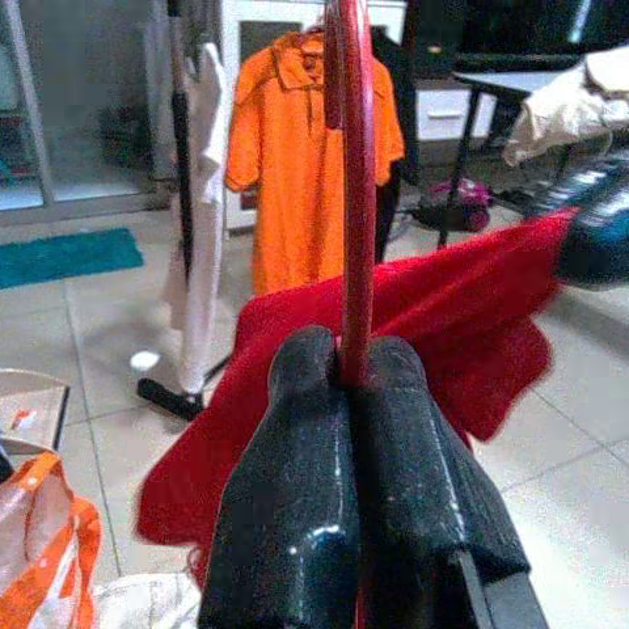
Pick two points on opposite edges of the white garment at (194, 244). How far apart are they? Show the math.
Actual span ≈ 67.8 cm
Opposite edges: (184, 389), (210, 43)
Apparent span = √((210 - 184)² + (389 - 43)²) = 347 px
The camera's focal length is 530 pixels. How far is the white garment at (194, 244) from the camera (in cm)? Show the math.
Depth = focal length × actual span / apparent span = 530 × 67.8 / 347 = 103.6 cm
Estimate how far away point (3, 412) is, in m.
1.18
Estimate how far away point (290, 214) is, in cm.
136.9
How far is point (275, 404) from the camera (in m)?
0.07
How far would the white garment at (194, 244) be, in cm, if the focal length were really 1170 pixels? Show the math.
Depth = focal length × actual span / apparent span = 1170 × 67.8 / 347 = 228.6 cm
